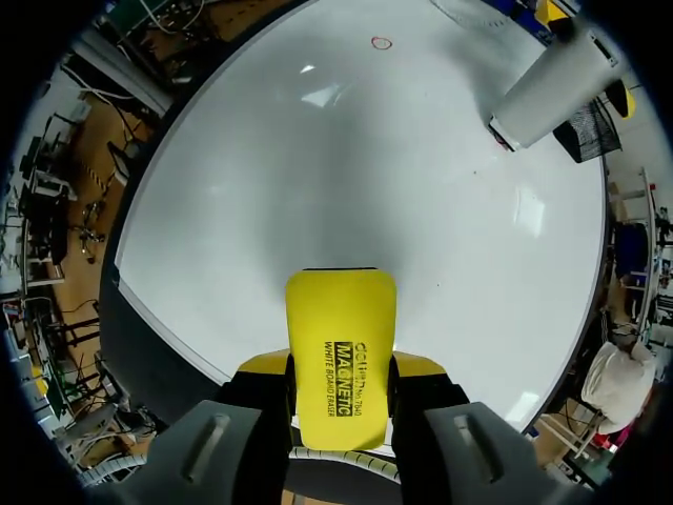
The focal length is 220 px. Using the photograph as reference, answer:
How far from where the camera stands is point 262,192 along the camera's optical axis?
0.518 feet

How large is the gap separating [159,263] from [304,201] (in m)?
0.153

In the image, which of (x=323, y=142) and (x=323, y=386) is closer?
(x=323, y=386)

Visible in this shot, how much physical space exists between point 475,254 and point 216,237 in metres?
0.212

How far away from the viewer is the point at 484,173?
0.158 meters

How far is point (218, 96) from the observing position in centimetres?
15.7

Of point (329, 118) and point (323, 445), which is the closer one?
point (323, 445)

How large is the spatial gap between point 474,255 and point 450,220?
0.118ft

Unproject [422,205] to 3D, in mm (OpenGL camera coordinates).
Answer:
(61, 40, -158)

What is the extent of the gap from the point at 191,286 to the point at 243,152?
123mm

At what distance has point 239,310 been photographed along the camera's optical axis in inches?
6.25

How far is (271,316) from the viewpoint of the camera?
15.9 cm

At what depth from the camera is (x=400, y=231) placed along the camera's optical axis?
0.159 m

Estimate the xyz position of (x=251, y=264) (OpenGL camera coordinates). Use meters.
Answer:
(-0.068, -0.005, -0.158)

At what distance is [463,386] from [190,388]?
10.56 inches

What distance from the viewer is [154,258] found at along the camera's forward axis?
6.21 inches

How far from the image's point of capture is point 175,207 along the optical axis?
0.158m

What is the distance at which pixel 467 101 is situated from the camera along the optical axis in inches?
6.18

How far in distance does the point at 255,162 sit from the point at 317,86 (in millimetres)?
92

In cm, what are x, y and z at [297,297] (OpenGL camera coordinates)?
(-1.9, -1.6, -9.0)

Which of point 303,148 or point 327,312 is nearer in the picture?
point 327,312
